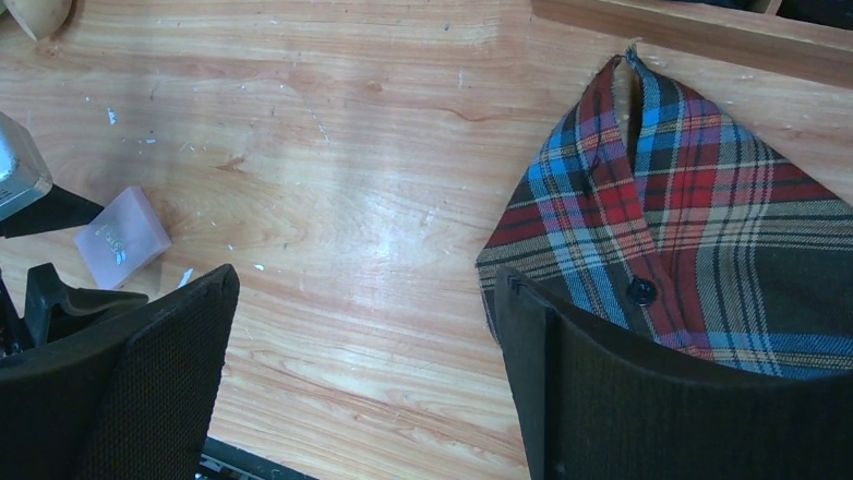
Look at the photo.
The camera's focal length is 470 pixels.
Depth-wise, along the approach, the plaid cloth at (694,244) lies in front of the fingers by 2 in.
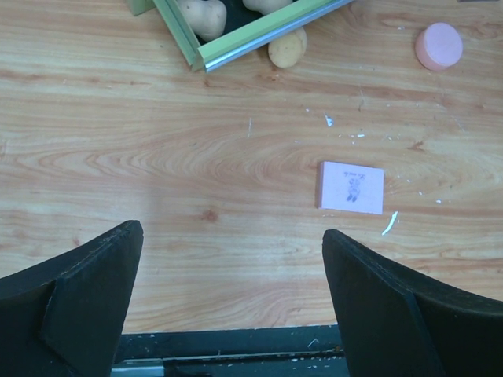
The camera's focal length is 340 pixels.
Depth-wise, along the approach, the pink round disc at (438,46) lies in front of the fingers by 12 in.
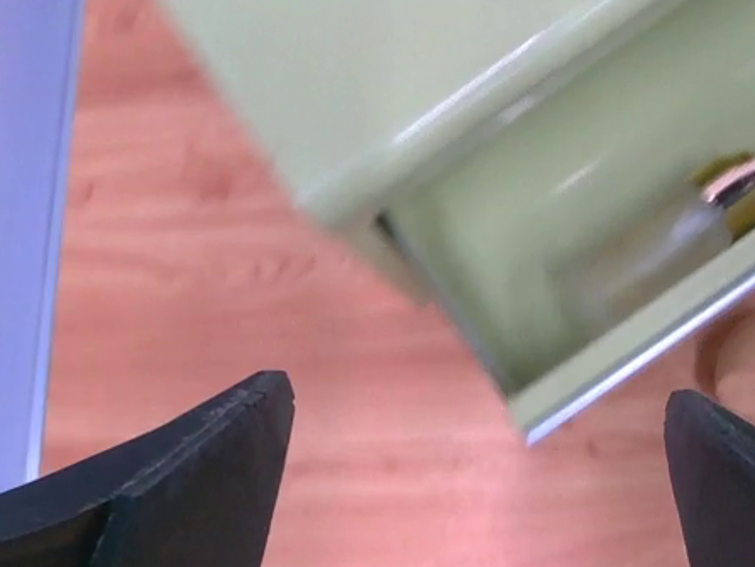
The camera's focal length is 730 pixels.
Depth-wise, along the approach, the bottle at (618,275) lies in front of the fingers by 5 in.
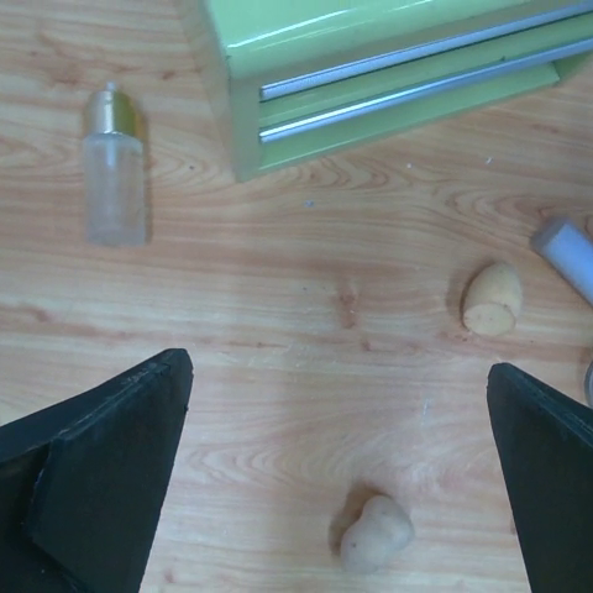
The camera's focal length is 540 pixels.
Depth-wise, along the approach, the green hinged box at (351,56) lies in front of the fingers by 6 in.
